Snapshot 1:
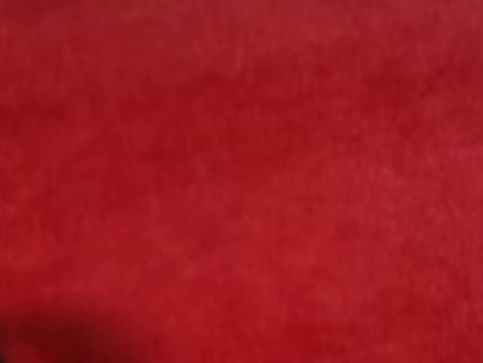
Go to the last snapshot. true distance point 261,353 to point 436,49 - 8.5 inches
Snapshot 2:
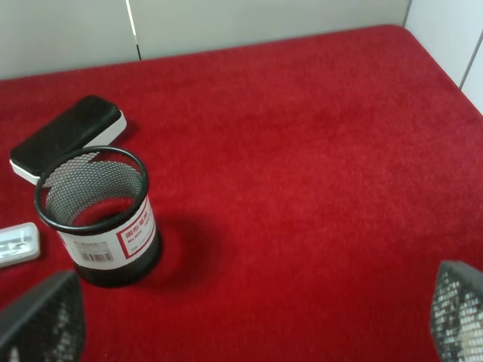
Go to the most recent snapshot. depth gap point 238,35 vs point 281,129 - 4.7 inches
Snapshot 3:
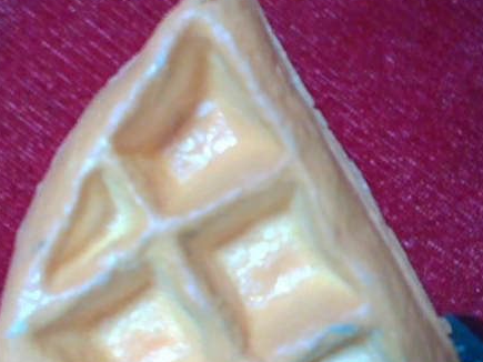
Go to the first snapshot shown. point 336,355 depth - 17.3 inches
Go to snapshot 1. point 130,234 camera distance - 19.1 inches
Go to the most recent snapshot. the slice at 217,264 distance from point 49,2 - 2.6 inches
